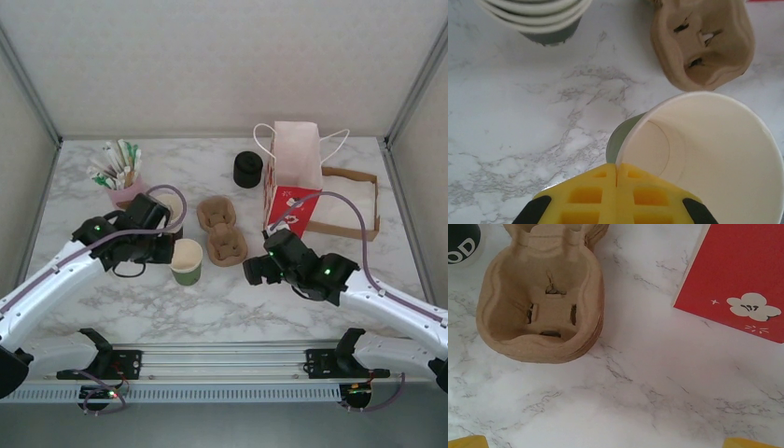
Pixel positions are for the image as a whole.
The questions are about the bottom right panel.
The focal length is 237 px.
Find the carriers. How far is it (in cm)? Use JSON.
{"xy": [543, 307], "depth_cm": 23.6}
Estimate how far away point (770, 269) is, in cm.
14.6
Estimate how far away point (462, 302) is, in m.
0.28
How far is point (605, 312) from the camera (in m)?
0.25
